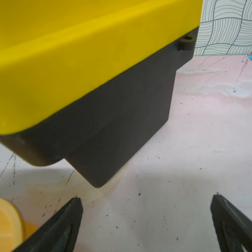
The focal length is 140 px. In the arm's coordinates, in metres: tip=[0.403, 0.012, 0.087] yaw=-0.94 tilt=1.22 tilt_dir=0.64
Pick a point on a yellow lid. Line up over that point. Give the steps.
Yellow lid: at (107, 61)
Spot straight below the gripper: (147, 226)
Offset right in the image ≈ -0.019 m
Offset up in the image ≈ 0.046 m
Image right, in the arm's axes = (cos(yaw), sin(yaw)) = (cos(-0.94), sin(-0.94)) = (0.590, -0.808)
Image up, in the arm's axes = (-sin(yaw), cos(yaw)) = (0.808, 0.590)
Move = offset right × image right + offset up × image up = -0.019 × (0.590, -0.808) + 0.046 × (0.808, 0.590) = (0.026, 0.042) m
New position = tip + move = (0.403, 0.012) + (0.026, 0.042) = (0.429, 0.054) m
Distance to move = √(0.026² + 0.042²) = 0.049 m
Already lined up (within 0.02 m)? 0.049 ≥ 0.02, so no
